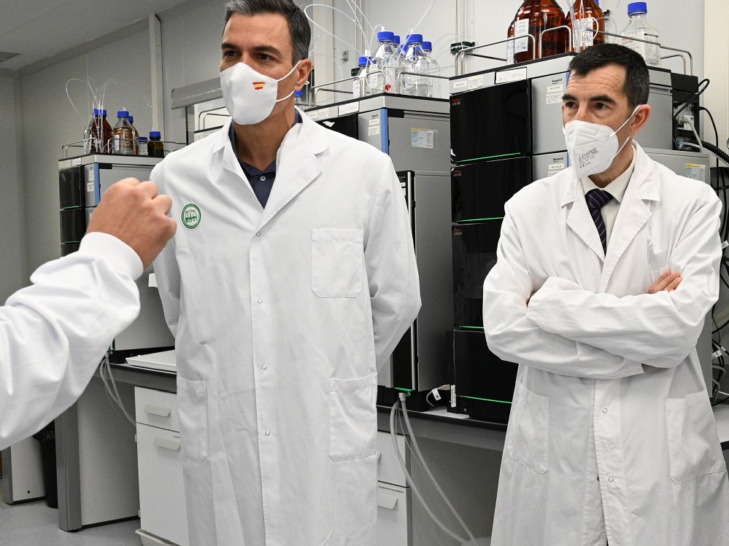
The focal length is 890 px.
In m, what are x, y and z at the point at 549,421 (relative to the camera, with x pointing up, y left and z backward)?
(-0.31, -0.39, -1.88)

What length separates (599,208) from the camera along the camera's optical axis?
6.44ft

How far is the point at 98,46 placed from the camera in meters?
5.83

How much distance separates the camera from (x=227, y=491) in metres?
1.63

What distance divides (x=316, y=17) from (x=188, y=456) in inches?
116

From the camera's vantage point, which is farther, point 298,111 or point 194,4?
point 194,4

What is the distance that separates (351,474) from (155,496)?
89.9 inches

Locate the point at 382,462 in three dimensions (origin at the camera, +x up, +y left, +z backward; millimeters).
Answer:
(-555, -53, -2609)

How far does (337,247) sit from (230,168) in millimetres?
257

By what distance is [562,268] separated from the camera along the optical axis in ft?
6.27

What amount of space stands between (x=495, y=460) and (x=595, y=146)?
4.05 feet

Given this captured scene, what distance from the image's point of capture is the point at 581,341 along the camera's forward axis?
1.77 m

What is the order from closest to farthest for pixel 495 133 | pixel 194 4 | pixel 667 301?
1. pixel 667 301
2. pixel 495 133
3. pixel 194 4

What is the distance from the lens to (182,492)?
3.61m

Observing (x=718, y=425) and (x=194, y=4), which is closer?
(x=718, y=425)

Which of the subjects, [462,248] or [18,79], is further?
[18,79]

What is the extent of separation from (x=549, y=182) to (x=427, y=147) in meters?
0.71

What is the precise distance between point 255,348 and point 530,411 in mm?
652

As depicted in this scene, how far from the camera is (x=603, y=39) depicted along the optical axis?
2.30 m

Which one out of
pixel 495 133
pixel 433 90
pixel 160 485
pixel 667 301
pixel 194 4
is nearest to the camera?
pixel 667 301

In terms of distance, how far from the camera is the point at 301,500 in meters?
1.62

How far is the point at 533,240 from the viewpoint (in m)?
1.96

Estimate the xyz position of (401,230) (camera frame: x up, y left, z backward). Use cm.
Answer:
(9, -8, -182)
